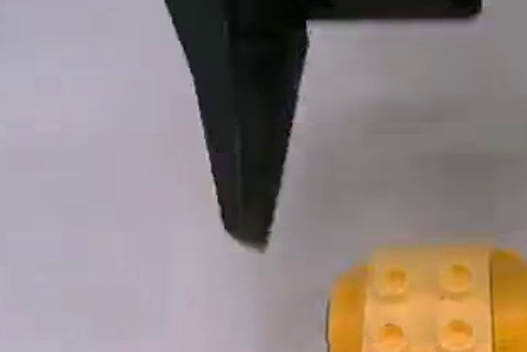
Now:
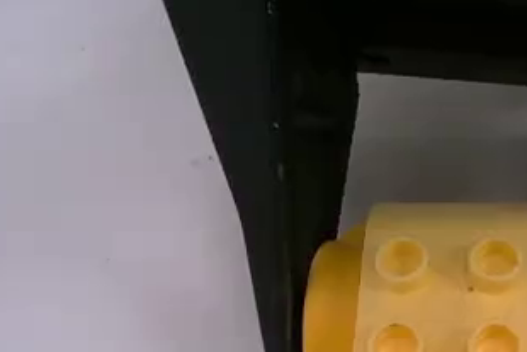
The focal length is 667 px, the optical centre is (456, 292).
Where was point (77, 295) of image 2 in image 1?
[135, 340]
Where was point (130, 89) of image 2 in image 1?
[165, 180]
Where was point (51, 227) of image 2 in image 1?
[113, 291]
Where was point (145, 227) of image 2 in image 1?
[183, 285]
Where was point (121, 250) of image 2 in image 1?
[166, 305]
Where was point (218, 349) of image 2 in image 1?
out of view
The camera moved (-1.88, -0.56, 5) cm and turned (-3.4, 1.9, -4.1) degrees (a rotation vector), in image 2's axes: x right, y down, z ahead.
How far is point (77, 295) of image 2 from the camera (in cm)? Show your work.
Same point in image 1: (135, 340)
Lens distortion: small
Without the rotation = (135, 340) rotated by (3.4, -1.9, 4.1) degrees = (107, 277)
Disparity in x = 107 - 77 = 30 px
Pixels from centre = 107 - 456 = -349 px
Depth = (focal length * move right - pixels from centre * move ahead) / disparity = (667 * (-1.88) - (-349) * 5) / 30 = (-1253.96 - (-1745)) / 30 = 491.04 / 30 = 16.4 cm
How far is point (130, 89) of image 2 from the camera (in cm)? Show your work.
Same point in image 1: (165, 180)
Lens distortion: small
Without the rotation = (165, 180) rotated by (3.4, -1.9, 4.1) degrees = (145, 115)
Disparity in y = 115 - 89 = 26 px
Pixels from centre = 115 - 292 = -177 px
Depth = (focal length * move down - pixels from centre * move ahead) / disparity = (667 * (-0.56) - (-177) * 5) / 26 = (-373.52 - (-885)) / 26 = 511.48 / 26 = 19.7 cm
